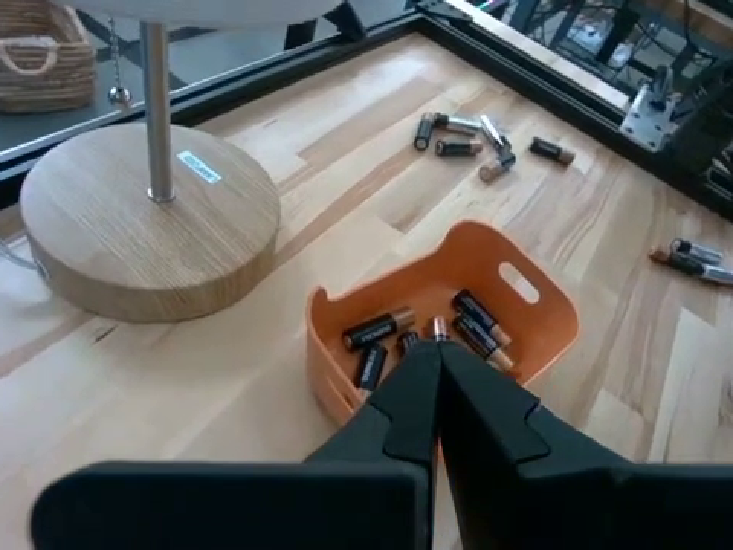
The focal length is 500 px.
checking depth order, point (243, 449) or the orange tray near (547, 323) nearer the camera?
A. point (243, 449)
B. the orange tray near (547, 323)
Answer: A.
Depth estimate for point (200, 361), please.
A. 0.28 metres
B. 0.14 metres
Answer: A.
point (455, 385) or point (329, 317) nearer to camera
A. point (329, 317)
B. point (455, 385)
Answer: B.
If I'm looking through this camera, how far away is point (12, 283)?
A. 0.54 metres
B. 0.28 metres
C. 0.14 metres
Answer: B.
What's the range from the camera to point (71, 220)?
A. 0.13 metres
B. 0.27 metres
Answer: B.
